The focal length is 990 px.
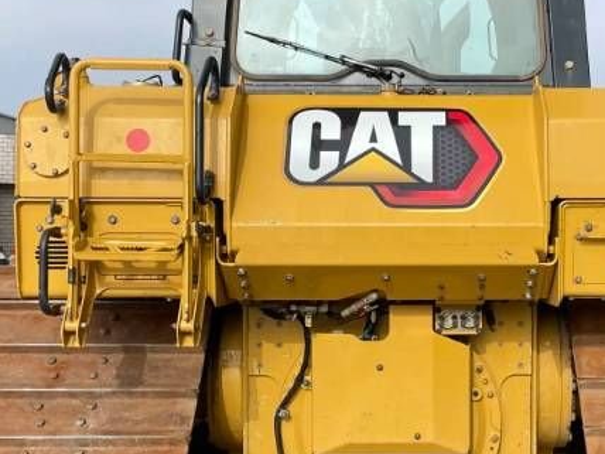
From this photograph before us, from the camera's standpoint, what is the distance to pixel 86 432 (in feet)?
11.1

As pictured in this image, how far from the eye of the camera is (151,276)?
323 centimetres

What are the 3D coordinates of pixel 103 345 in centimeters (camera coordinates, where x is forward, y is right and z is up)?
(364, -70, -43)

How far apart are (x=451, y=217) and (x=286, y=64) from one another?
3.86 feet

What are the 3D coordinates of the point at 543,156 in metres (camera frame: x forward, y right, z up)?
(3.22, 0.80, 0.24)

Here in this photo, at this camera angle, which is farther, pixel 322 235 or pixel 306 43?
pixel 306 43

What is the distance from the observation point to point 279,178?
10.9 feet

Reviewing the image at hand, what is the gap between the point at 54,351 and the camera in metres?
3.63

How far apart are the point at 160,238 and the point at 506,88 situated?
160 centimetres

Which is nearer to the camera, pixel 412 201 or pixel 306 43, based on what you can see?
pixel 412 201

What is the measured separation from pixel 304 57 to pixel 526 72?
35.6 inches

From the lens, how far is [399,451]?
346cm

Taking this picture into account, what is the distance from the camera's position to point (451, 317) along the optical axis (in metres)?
3.50

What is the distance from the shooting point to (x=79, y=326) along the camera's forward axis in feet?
10.4

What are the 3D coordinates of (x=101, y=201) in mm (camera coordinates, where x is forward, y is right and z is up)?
(3225, -631, 79)

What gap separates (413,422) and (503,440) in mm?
383

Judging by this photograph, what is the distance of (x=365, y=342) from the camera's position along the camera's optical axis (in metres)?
3.48

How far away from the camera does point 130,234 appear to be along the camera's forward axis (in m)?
3.23

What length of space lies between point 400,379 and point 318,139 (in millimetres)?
890

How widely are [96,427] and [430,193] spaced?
1372 mm

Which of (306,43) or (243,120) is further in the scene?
(306,43)
